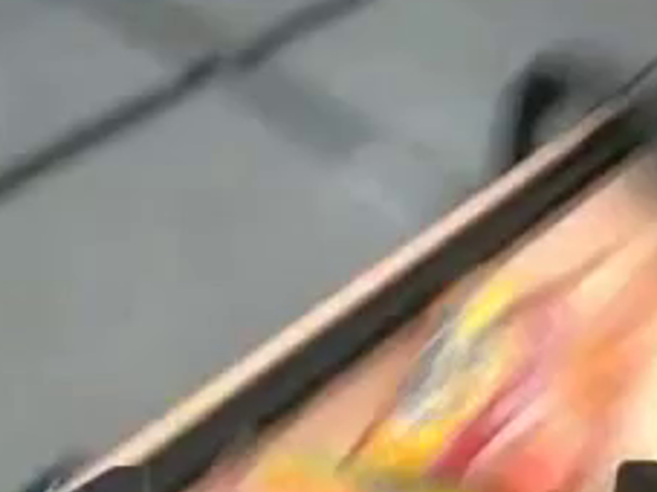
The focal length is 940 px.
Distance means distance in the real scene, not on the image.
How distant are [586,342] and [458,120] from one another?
5.866 feet

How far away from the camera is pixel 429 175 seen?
6.798 feet

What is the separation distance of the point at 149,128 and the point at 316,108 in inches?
15.82

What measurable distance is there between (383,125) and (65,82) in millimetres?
840

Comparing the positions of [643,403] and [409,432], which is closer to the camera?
[409,432]

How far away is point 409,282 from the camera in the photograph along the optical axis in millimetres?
549

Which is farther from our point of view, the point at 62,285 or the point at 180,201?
the point at 180,201

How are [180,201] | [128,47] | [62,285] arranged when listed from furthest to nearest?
[128,47] → [180,201] → [62,285]

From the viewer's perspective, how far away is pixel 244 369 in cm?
51.6

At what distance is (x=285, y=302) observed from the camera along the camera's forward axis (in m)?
1.794

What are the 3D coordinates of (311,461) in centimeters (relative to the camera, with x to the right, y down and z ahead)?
(-0.9, 10.2, 43.6)

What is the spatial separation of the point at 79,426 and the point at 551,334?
4.176 feet

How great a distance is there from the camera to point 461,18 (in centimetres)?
256.6

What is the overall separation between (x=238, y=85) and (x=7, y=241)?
72.1cm

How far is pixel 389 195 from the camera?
2027mm

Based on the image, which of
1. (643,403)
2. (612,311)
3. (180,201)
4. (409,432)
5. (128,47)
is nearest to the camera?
(409,432)

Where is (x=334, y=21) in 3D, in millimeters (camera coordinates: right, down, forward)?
(12, -594, 2588)

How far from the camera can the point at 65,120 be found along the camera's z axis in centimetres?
229.8

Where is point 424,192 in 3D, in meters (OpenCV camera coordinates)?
(0.201, -0.110, 2.030)

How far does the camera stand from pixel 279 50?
2490 millimetres

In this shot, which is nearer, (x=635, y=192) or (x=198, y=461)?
(x=198, y=461)

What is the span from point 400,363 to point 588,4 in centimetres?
227.2

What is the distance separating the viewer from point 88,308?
5.936ft
